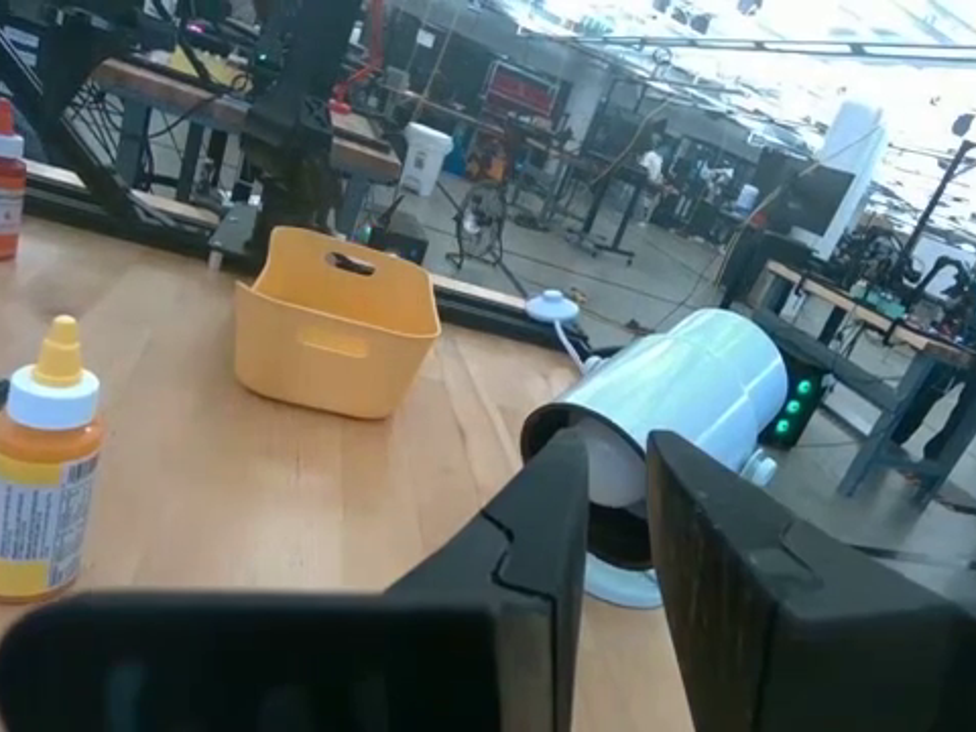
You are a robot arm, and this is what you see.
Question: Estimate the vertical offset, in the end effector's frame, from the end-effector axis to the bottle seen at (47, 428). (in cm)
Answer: It's 4.8 centimetres down in the gripper's frame.

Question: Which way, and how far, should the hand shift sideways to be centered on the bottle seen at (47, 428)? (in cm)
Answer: Looks like 18.7 centimetres to the left.

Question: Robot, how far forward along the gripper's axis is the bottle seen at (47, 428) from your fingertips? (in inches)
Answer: About 4.5 inches, forward only.

